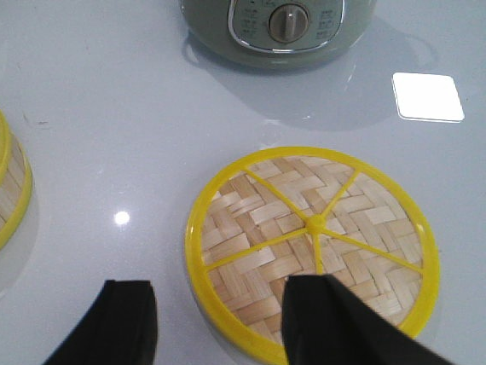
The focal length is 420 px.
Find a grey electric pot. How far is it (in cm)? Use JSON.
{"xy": [286, 26], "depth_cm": 43.4}
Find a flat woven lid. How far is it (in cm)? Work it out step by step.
Pixel: (310, 246)
Endpoints: (190, 280), (427, 222)
Span in the image = sqrt((427 - 190)^2 + (280 - 222)^2) = 244 px
Actual span ≈ 22.2 cm
Distance = focal length * actual span / span in the image = 420 * 22.2 / 244 = 38.2 cm
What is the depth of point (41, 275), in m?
0.372
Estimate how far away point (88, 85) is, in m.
0.506
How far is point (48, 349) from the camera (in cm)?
33.9
